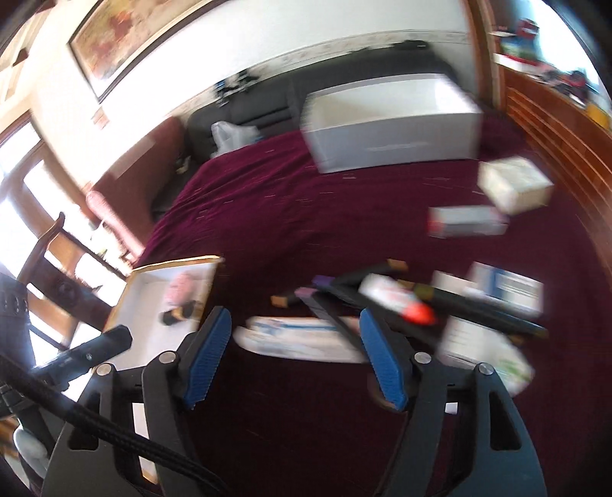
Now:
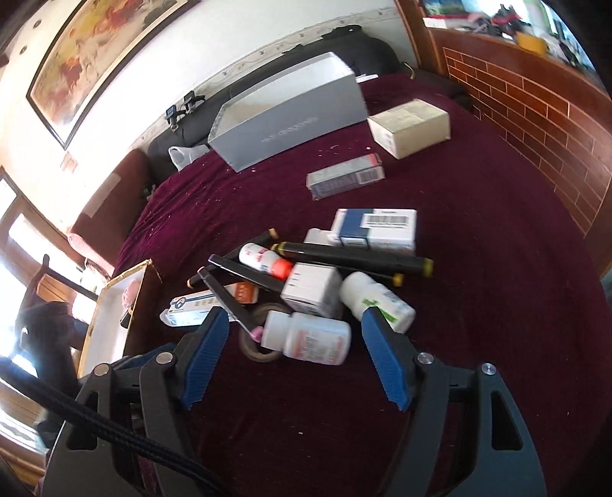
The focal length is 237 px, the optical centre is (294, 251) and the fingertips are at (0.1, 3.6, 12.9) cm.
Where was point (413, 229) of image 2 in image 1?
[542, 302]
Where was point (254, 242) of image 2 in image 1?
[379, 273]
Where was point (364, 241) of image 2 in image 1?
[509, 305]
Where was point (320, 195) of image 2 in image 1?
[442, 234]
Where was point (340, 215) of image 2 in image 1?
[481, 270]
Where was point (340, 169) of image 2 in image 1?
[467, 214]
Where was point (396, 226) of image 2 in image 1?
[530, 296]
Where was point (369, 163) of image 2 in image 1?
[495, 217]
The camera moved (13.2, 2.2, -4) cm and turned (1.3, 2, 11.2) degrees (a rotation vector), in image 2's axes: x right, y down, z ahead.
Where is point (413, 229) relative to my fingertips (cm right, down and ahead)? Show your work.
Match in image 1: (542, 302)
Lens distortion: too large to triangulate
Depth ≈ 17.4 cm
Right of the camera ≈ 9.7 cm
Down from the camera ≈ -1.8 cm
Offset = (right, down, depth) - fingertips = (9.7, -1.8, 17.4) - (0.1, 3.6, 12.9) = (9.6, -5.4, 4.5) cm
If I closed now, would that point be between the fingertips? no
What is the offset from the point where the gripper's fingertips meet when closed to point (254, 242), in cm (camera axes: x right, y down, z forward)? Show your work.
Match in image 1: (379, 273)
Lens distortion: small
Without the rotation = (379, 273) rotated by (-1.3, -2, -11.2) degrees = (373, 262)
Shift in x = 373 - 254 = 119 px
Pixels from centre = 373 - 294 = 79 px
Depth = (focal length * move right - pixels from centre * move ahead) / shift = (237 * 13.2 - 79 * (-4)) / 119 = (3128.4 - (-316)) / 119 = 3444.4 / 119 = 28.9 cm
Right of the camera = (x - centre x) * depth / focal length = (254 - 294) * 28.9 / 237 = -4.9 cm
Down from the camera = (y - centre y) * depth / focal length = (242 - 251) * 28.9 / 237 = -1.1 cm
Offset = (right, down, depth) - fingertips = (-4.9, -1.1, 28.9) - (0.1, 3.6, 12.9) = (-5.0, -4.7, 16.0) cm
If I closed now, would that point be between the fingertips? no
